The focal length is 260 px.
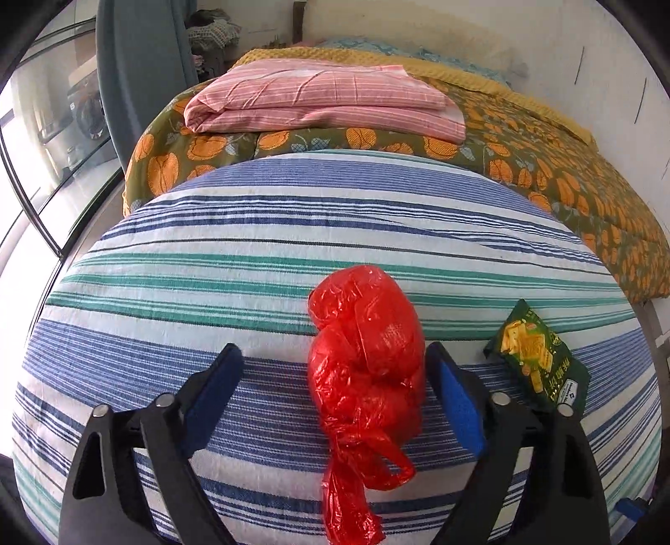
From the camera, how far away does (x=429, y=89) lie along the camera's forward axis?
23.6 centimetres

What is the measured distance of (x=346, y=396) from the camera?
82 millimetres

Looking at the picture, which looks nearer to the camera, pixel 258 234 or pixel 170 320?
pixel 170 320

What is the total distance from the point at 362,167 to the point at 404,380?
0.201 metres

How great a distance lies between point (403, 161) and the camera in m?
0.246

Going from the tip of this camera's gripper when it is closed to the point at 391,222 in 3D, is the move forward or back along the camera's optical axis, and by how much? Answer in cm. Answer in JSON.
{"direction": "forward", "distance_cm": 5.0}

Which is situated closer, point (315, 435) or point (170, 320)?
point (315, 435)

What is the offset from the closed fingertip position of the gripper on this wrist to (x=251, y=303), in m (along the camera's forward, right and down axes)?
(0.005, -0.046, -0.022)

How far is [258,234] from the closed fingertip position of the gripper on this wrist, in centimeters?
9.1

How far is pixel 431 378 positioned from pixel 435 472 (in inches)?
1.89

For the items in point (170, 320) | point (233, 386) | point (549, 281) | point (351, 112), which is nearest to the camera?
point (233, 386)

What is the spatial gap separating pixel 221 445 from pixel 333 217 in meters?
0.158

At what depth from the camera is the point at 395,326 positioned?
9.7cm

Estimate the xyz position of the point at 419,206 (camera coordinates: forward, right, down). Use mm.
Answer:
(196, 69, -60)

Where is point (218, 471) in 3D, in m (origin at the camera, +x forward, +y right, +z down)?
(0.082, -0.052, 0.085)

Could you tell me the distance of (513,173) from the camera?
0.257 metres

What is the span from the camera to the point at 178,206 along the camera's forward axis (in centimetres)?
18.3

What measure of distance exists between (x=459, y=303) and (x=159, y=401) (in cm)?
15.7

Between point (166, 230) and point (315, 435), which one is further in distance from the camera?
point (166, 230)

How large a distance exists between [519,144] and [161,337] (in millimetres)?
502

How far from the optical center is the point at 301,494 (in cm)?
8.0

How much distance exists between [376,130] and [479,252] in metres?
0.184

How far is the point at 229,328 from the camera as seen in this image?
0.125 meters

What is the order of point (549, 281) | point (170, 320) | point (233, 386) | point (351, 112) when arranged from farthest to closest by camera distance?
1. point (351, 112)
2. point (549, 281)
3. point (170, 320)
4. point (233, 386)

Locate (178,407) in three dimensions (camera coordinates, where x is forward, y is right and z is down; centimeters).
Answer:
(6.2, -4.9, 4.0)

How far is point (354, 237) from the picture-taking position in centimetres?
16.9

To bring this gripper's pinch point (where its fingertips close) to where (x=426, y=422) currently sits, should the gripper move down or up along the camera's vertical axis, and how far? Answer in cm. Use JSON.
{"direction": "down", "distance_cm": 3.2}
